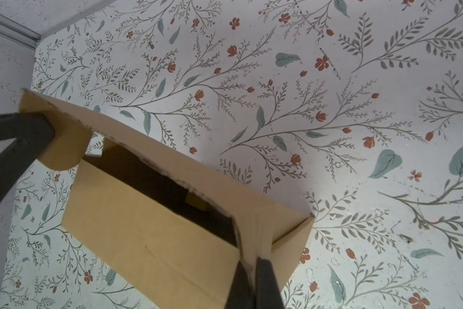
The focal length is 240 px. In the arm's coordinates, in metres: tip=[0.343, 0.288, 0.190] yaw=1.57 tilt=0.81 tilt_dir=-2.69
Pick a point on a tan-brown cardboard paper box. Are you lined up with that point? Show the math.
Tan-brown cardboard paper box: at (173, 259)
Where the gripper would land if lowered vertically: (325, 231)
Gap right in the picture ~ -0.059 m
Gap up in the picture ~ -0.003 m
Picture right, in the arm's axes = (cos(yaw), sin(yaw)) = (cos(1.57), sin(1.57)) = (0.001, 1.000)
Picture up, in the arm's axes = (-sin(yaw), cos(yaw)) = (-1.000, 0.001)
Move = gap right * picture right + gap up * picture up = -0.059 * (0.001, 1.000) + (-0.003) * (-1.000, 0.001) = (0.003, -0.059) m
New position = tip + move = (0.343, 0.288) + (0.003, -0.059) = (0.346, 0.229) m
Length of the move = sqrt(0.003**2 + (-0.059)**2) = 0.059 m
Lined up (within 0.02 m)? 0.059 >= 0.02, so no
